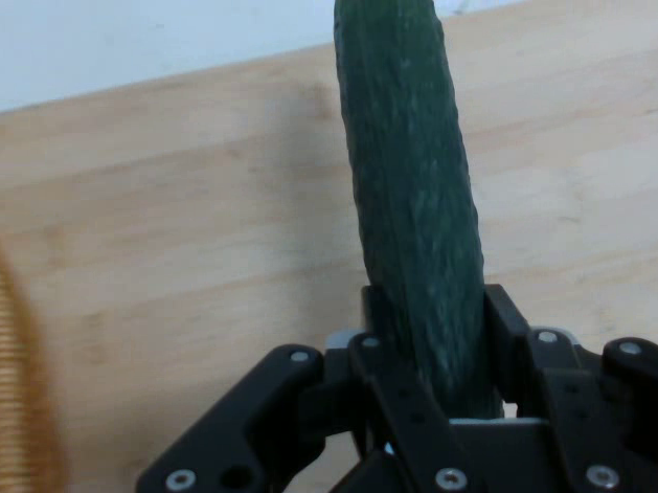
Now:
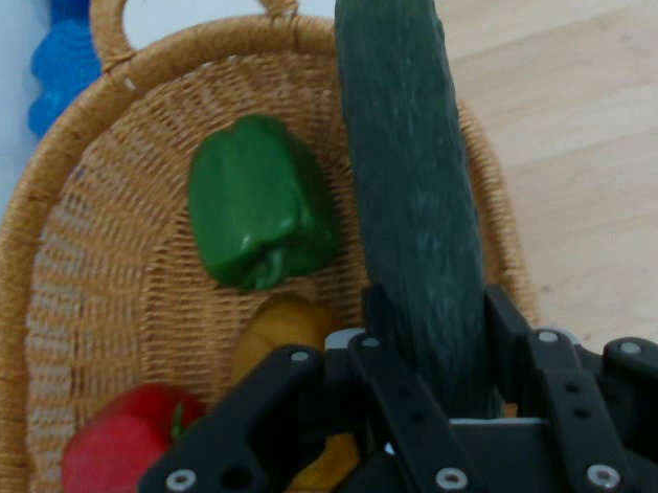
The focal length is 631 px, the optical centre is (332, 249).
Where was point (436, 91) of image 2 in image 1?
moved
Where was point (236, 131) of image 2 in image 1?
out of view
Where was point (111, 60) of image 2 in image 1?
out of view
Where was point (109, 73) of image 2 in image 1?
out of view
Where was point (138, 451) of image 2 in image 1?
out of view
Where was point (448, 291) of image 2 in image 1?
moved
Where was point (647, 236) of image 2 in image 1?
hidden
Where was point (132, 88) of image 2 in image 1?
out of view
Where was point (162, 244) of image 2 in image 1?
out of view
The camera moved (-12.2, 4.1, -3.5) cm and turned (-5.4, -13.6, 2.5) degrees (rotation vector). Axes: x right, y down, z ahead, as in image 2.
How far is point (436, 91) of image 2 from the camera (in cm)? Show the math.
In image 1: it moved, so can't triangulate
Depth ≈ 18.0 cm
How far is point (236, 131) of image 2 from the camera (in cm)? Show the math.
In image 1: out of view, so can't triangulate
Depth ≈ 33.4 cm
